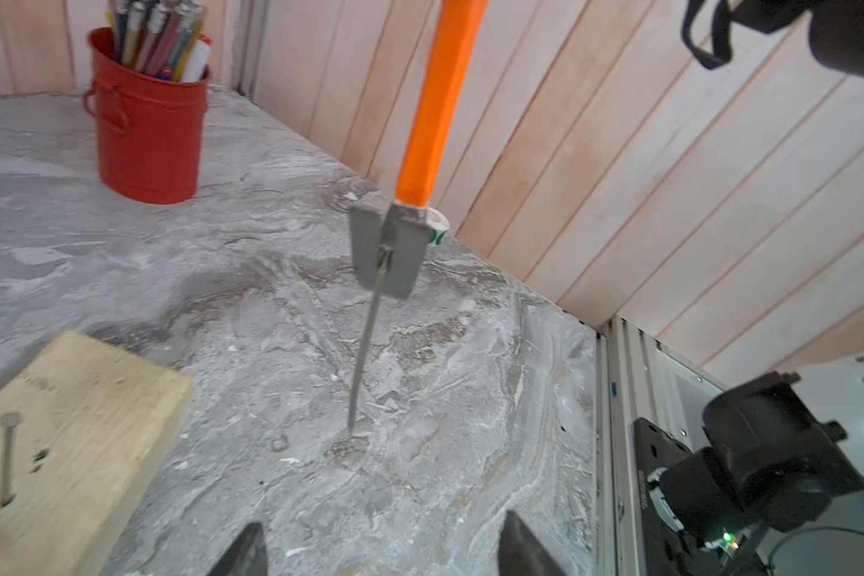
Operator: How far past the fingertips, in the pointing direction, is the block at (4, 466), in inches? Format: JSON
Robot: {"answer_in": 2.5}
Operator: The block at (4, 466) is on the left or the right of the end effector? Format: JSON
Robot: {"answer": "left"}
